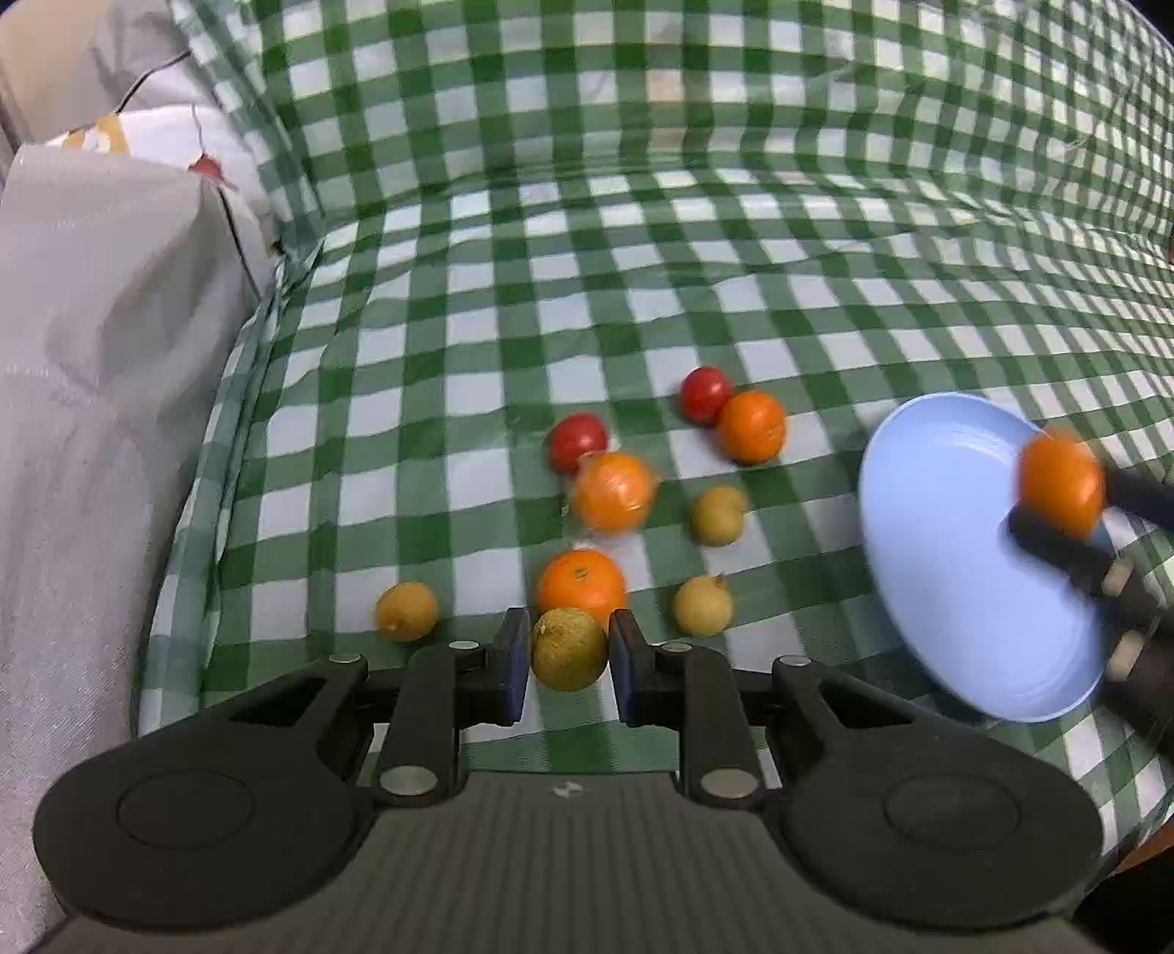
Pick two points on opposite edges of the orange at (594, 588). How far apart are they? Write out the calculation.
Actual span ≈ 3.7 cm
Endpoints: (541, 575), (626, 596)
Apparent span = √((626 - 541)² + (596 - 575)²) = 88 px
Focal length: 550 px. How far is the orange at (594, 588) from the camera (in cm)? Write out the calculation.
Depth = focal length · actual span / apparent span = 550 · 3.7 / 88 = 23.1 cm
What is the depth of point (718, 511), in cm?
25.2
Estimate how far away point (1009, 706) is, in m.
0.189
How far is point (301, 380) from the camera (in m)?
0.323
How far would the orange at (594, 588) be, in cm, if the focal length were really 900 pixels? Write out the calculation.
Depth = focal length · actual span / apparent span = 900 · 3.7 / 88 = 37.8 cm
